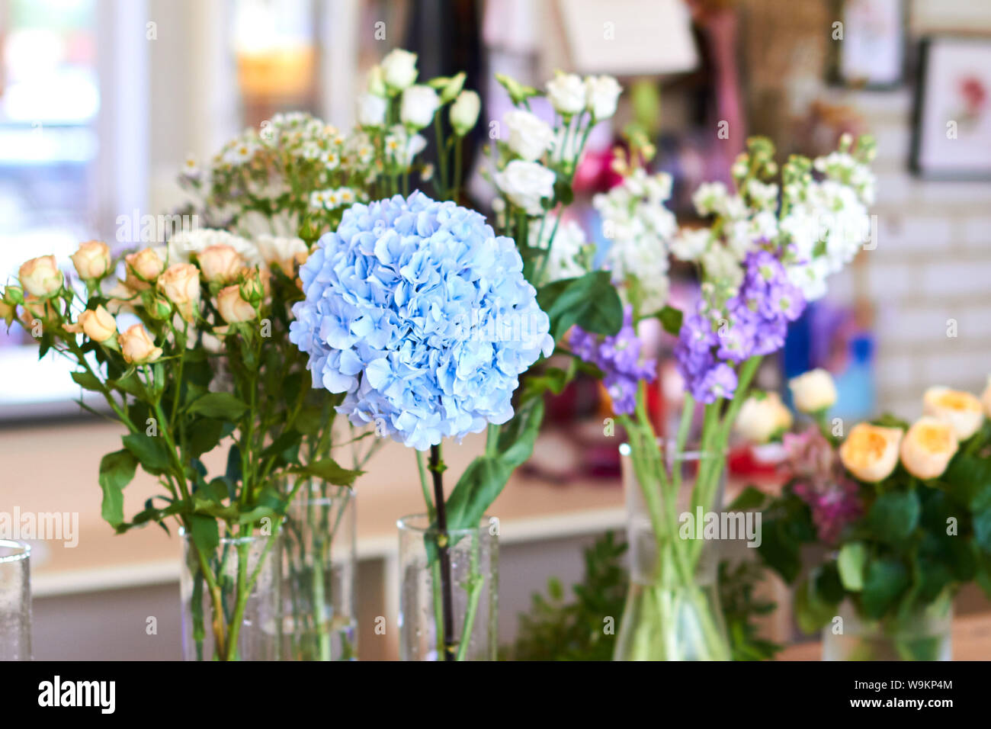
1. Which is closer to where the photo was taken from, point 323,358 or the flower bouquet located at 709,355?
The nearer one is point 323,358.
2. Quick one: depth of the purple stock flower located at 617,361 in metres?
About 1.31 metres from the camera.
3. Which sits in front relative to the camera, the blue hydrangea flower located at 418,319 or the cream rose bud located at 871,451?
the blue hydrangea flower
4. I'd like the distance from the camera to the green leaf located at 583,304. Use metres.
The depth is 1.23 metres.
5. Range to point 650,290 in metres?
Point 650,290 sits about 1.35 metres away.
